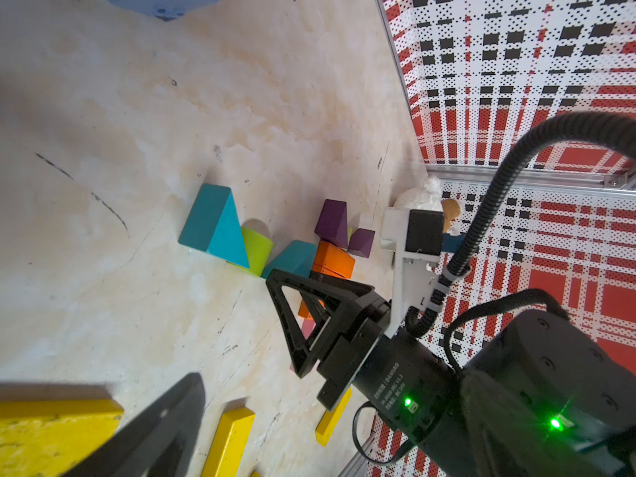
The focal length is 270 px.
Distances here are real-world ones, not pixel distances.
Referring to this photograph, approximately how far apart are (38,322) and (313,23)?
0.288 metres

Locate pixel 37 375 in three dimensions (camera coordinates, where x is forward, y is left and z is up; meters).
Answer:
(0.137, 0.133, -0.061)

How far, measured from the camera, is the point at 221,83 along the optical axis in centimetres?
18.7

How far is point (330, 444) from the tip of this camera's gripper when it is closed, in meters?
0.486

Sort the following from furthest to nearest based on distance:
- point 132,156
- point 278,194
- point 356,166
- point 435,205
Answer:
1. point 435,205
2. point 356,166
3. point 278,194
4. point 132,156

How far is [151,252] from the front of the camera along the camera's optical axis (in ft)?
0.556

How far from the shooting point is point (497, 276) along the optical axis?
2.269 feet

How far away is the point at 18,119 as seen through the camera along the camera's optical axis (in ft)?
0.384

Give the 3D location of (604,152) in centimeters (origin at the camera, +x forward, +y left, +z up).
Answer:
(53.4, -61.3, 17.2)

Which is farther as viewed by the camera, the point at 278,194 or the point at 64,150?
the point at 278,194

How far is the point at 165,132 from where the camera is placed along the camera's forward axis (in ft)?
0.537

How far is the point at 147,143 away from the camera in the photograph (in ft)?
0.516

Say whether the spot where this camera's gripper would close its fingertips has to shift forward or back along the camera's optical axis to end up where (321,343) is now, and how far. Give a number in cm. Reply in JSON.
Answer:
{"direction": "forward", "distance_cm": 8.8}

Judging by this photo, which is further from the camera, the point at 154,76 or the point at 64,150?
the point at 154,76

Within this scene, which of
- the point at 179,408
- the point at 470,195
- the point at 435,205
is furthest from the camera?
the point at 470,195

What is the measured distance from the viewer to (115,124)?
0.144 meters

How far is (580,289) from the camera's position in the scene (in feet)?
1.984

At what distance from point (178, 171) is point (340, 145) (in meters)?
0.208

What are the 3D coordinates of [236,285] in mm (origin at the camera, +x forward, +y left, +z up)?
(230, 67, -37)

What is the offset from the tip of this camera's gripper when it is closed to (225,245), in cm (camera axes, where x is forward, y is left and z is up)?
(8.2, 6.5, 4.5)

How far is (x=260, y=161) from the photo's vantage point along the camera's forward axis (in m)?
0.229

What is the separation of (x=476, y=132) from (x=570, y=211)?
31.4cm

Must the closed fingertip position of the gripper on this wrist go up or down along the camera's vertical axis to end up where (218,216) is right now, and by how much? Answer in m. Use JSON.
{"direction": "up", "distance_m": 0.062}

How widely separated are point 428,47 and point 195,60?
456 mm

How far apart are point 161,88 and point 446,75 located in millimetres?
533

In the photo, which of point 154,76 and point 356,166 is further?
point 356,166

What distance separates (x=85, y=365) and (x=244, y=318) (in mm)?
110
